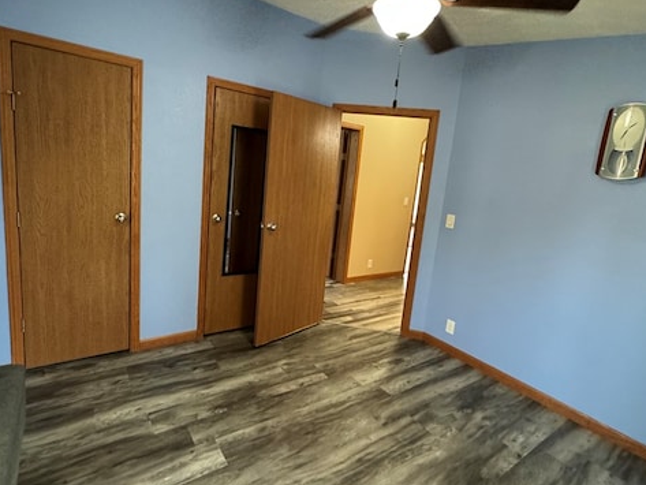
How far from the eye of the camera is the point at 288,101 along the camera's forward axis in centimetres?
262

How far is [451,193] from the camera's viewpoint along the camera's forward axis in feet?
10.2

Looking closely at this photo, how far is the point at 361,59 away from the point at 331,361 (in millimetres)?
2483

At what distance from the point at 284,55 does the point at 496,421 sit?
3.01 meters

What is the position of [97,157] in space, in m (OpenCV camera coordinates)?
(-1.41, -0.53, 2.22)

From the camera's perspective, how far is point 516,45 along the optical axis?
267cm

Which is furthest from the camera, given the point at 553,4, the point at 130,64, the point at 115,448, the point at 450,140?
the point at 450,140

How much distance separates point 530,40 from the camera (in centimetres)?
258

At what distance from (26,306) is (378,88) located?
2.96 m

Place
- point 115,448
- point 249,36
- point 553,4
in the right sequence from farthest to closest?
point 249,36 → point 115,448 → point 553,4

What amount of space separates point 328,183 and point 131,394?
2.10m

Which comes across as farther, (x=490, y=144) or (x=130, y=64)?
(x=490, y=144)

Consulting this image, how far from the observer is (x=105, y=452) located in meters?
1.80

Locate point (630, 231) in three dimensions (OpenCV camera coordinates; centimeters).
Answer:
(185, -7, 225)

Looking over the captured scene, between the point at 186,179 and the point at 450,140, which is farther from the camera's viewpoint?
the point at 450,140

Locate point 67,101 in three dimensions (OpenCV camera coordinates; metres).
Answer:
(-1.49, -0.83, 2.06)

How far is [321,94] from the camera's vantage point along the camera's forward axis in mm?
3134

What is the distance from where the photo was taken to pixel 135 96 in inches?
89.2

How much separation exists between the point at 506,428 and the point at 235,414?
1660 millimetres

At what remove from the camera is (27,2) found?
1843 mm

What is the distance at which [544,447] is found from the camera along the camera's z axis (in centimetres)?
223

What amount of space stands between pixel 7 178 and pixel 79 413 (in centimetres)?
136

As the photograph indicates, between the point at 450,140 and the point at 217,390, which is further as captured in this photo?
the point at 450,140
